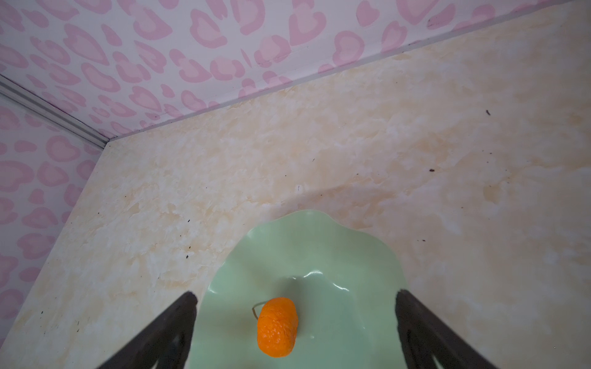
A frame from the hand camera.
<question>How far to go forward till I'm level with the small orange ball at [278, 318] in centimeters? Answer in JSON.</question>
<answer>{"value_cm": 6}</answer>
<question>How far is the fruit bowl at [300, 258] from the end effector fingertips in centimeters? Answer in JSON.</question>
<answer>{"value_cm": 15}</answer>
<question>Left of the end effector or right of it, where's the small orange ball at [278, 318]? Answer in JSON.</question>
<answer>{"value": "left"}</answer>
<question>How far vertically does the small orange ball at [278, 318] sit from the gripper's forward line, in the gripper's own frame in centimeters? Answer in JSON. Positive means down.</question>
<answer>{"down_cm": 11}</answer>
